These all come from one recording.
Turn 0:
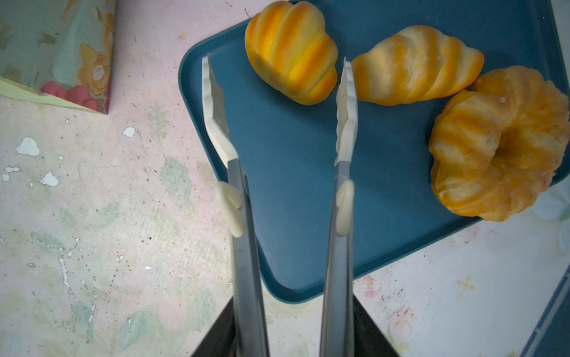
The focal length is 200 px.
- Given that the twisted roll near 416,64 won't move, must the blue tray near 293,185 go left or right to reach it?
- Right.
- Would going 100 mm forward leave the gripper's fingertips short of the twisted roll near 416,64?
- Yes.
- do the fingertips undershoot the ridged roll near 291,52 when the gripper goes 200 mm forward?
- No.
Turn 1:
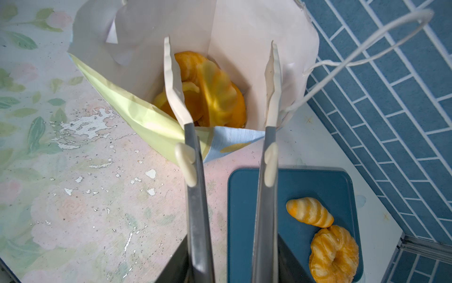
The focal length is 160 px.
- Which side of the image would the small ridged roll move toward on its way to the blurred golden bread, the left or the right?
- Left.
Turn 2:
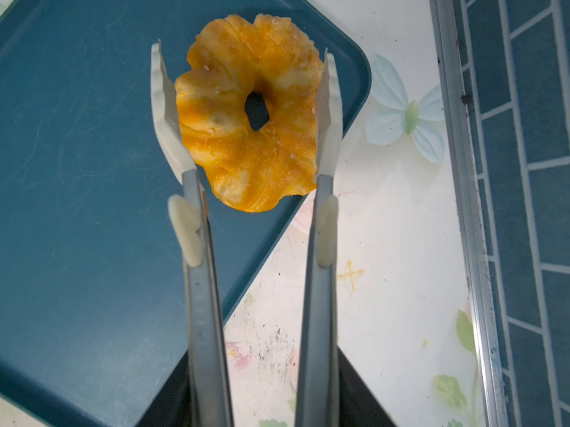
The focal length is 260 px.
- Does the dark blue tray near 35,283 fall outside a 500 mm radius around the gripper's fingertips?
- No.
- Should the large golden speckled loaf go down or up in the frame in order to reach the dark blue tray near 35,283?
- Down.
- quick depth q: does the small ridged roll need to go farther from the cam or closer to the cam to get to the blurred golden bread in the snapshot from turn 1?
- Closer.
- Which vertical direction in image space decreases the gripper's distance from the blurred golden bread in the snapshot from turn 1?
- Up.
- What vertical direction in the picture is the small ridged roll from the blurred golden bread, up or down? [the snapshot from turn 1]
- Down.
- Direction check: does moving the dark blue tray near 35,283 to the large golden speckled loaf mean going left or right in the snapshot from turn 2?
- Right.
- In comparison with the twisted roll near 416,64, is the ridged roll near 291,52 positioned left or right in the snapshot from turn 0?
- Left.
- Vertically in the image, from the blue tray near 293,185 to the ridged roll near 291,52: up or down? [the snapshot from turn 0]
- Up.
